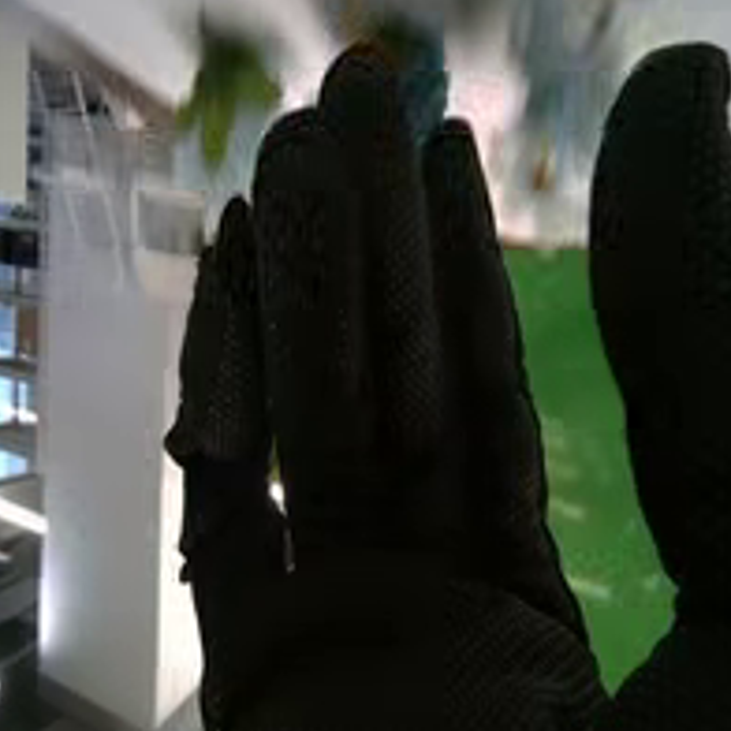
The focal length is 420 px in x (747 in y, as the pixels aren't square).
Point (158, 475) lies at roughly 2.79 m from the camera.
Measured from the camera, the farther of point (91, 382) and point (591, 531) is point (91, 382).
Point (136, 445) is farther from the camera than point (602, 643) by 1.68 m.
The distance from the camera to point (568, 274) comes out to 1.17 m.
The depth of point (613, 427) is 1.13 m.
